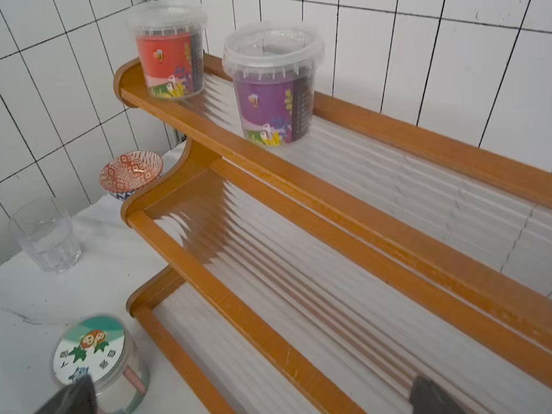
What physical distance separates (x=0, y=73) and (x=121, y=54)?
0.216m

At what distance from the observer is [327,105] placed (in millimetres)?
301

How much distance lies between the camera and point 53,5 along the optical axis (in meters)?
0.568

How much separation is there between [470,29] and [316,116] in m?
0.237

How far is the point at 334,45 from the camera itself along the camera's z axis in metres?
0.522

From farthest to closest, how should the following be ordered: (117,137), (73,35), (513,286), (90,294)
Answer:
(117,137) → (73,35) → (90,294) → (513,286)

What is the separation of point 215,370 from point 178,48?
348 millimetres

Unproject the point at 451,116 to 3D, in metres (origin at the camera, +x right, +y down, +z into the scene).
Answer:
(0.219, -0.108, 0.477)

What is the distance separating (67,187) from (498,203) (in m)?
0.727

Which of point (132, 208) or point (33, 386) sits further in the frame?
point (33, 386)

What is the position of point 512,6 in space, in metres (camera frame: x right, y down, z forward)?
(0.234, -0.187, 0.378)

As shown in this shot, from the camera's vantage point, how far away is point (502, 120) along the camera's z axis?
1.452 ft

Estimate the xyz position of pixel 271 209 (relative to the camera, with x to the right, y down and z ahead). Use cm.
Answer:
(-0.8, 0.2, 42.6)

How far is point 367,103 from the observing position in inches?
21.22

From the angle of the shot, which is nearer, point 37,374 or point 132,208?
point 132,208

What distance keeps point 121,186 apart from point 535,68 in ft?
2.091

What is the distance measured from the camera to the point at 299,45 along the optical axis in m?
0.243

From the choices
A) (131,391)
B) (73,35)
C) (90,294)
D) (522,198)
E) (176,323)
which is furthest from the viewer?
(73,35)

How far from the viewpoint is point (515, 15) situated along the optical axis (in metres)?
0.381

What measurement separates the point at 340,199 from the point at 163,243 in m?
0.237

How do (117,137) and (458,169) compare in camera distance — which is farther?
(117,137)

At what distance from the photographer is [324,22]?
1.682 feet

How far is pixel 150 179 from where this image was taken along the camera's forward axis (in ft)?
2.263
